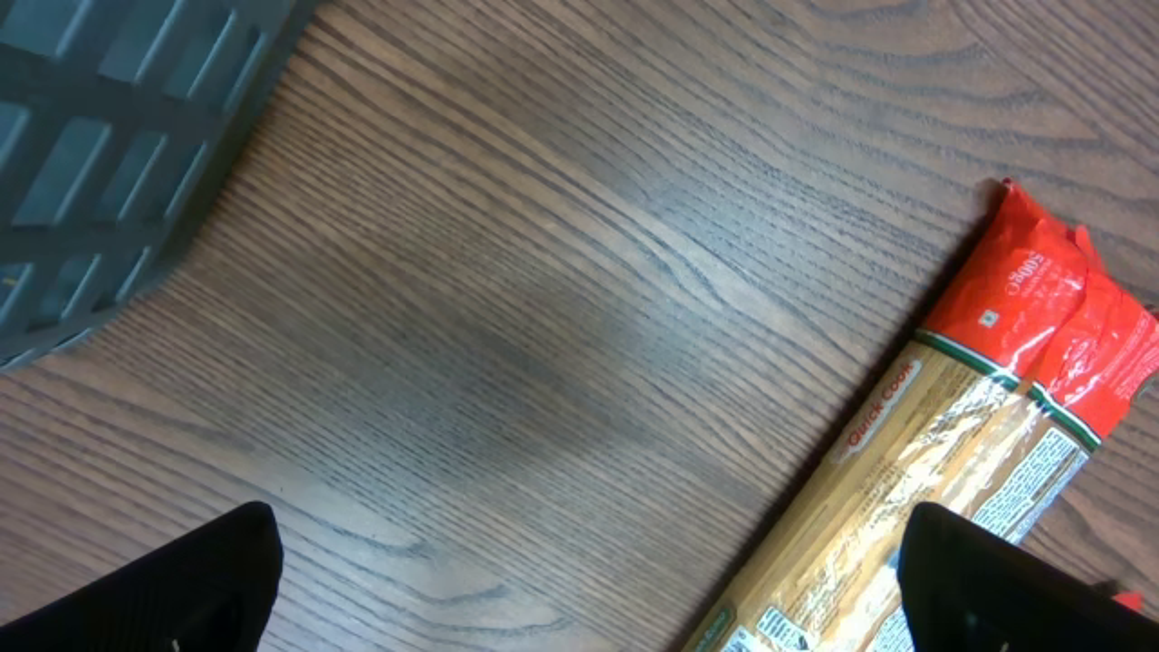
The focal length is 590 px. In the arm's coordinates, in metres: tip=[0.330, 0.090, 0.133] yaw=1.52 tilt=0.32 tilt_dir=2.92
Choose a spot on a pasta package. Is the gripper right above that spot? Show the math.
Pasta package: pixel (1024, 364)
Spot straight below the gripper: (560, 364)
Error right in the picture ≈ 0.172 m
Error up in the picture ≈ 0.005 m
Picture right, in the arm's axes = (cos(yaw), sin(yaw)) = (cos(1.52), sin(1.52)) = (0.051, 0.999)
Picture up, in the arm's axes = (-sin(yaw), cos(yaw)) = (-0.999, 0.051)
Move = error right × picture right + error up × picture up = 0.172 × (0.051, 0.999) + 0.005 × (-0.999, 0.051) = (0.004, 0.172) m
Target = tip + move = (0.330, 0.090) + (0.004, 0.172) = (0.334, 0.262) m
Distance to move = √(0.004² + 0.172²) = 0.172 m
Lined up (within 0.02 m)? 0.172 ≥ 0.02, so no
